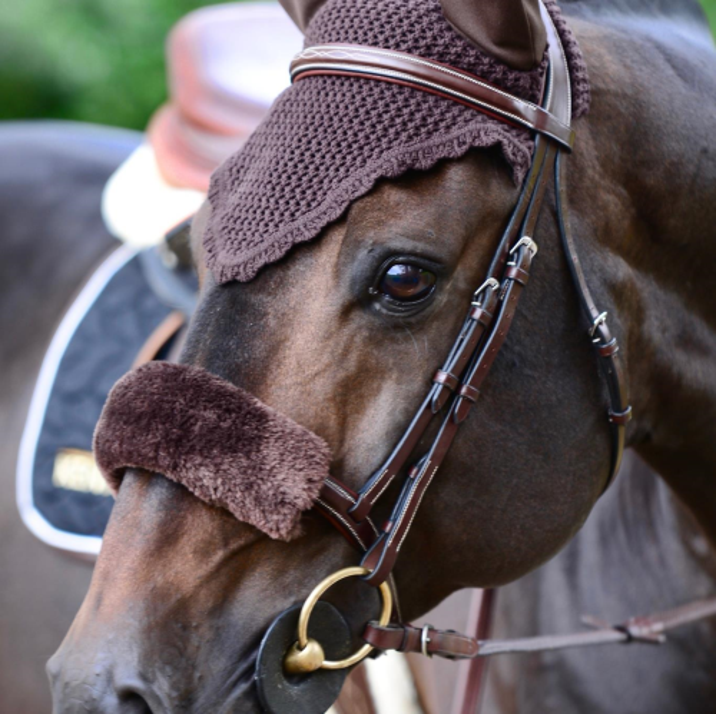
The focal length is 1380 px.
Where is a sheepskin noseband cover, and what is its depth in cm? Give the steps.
Location: (212, 445)
Opposite edges: (109, 399), (318, 491)
Apparent size = √((318 − 109)² + (491 − 399)²) = 228 px
Actual size ≈ 17.0 cm
Depth = focal length × actual size / apparent size = 1380 × 17.0 / 228 = 102.9 cm
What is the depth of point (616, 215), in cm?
116.5
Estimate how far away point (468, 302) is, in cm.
109.5
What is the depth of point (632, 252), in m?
1.187
